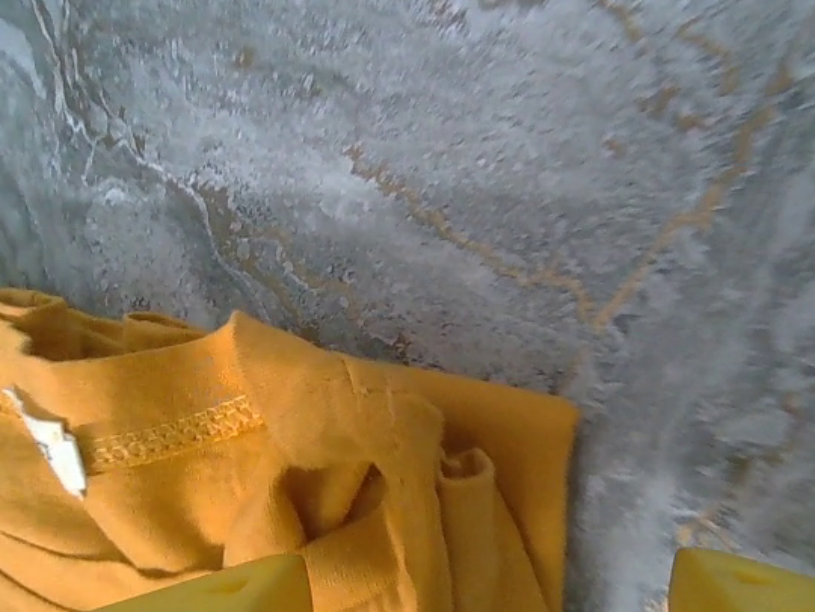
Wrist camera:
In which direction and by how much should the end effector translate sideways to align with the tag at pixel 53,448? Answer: 0.089 metres to the left.
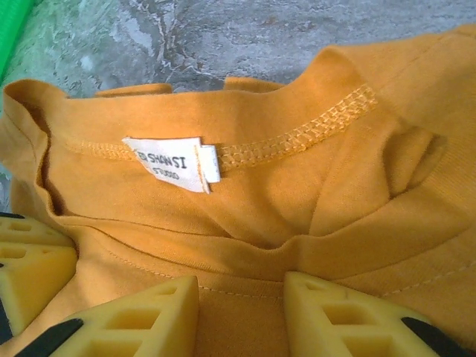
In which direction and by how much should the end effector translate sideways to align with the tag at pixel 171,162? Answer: 0.025 metres to the left.
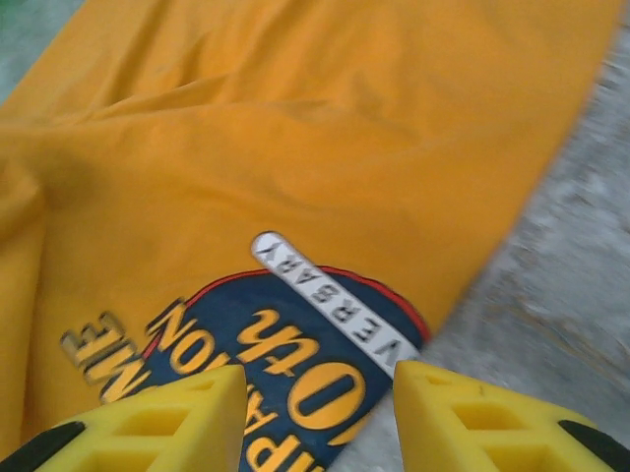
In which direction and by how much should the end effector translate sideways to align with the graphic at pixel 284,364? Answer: 0.016 metres to the left.
